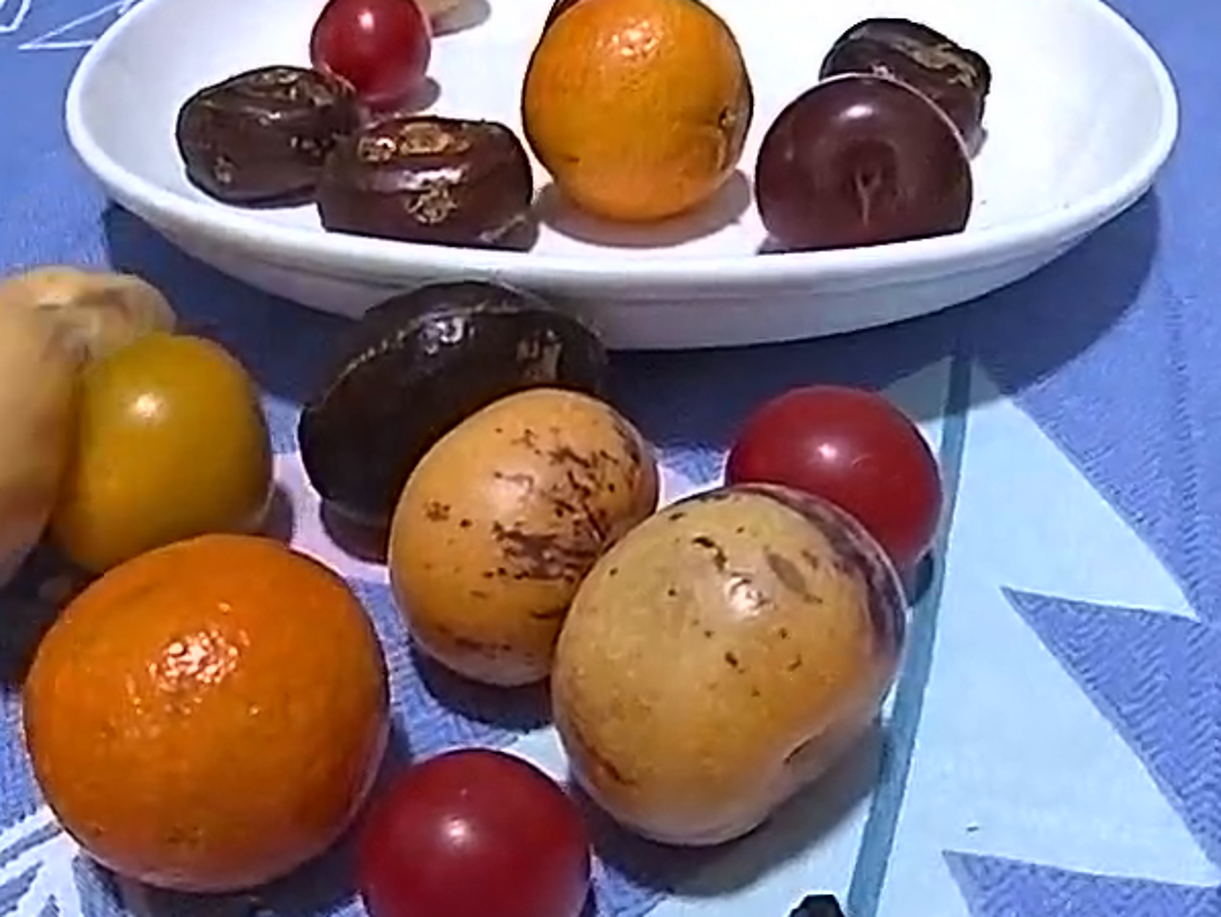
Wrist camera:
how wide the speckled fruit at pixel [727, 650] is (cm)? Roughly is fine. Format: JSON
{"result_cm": 4}
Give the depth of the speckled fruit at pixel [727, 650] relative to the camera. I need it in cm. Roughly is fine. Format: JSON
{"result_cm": 13}
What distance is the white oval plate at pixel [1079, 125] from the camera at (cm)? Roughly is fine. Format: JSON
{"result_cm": 26}
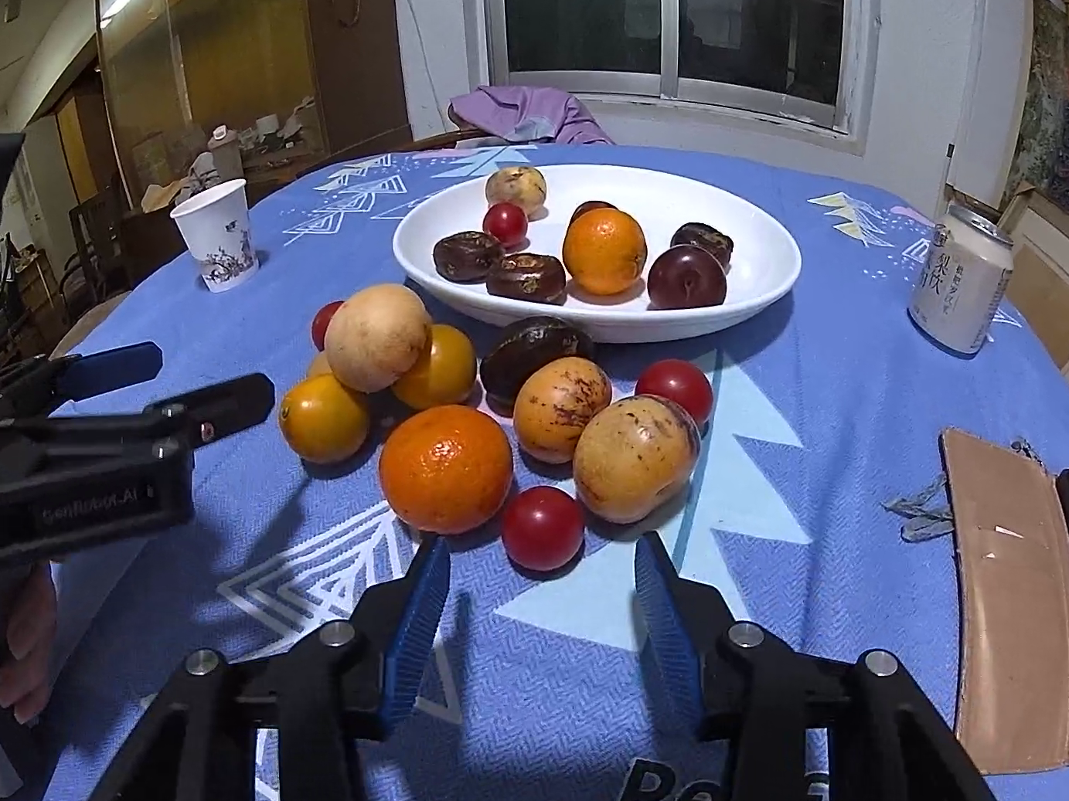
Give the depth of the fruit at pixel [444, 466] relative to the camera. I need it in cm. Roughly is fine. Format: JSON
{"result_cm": 14}
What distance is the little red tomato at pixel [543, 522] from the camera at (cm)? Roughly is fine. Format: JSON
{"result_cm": 14}
